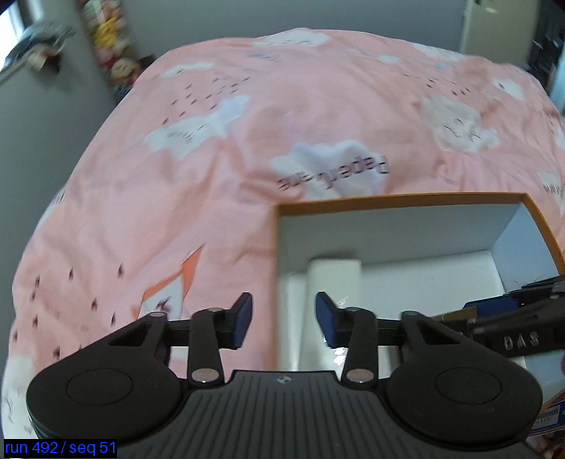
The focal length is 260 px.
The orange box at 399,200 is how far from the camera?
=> About 0.211 m.
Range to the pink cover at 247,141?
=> About 0.338 m.
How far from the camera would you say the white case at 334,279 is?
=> About 0.263 m.
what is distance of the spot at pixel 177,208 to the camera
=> About 0.316 m.
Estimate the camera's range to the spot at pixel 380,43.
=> About 0.667 m.
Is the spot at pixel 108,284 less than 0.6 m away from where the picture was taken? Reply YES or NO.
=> YES.
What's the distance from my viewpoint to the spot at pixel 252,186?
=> About 0.324 m.
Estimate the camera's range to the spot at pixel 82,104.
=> About 1.114 m.
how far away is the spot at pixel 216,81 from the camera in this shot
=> About 0.549 m.
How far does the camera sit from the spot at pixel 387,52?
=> About 0.629 m.
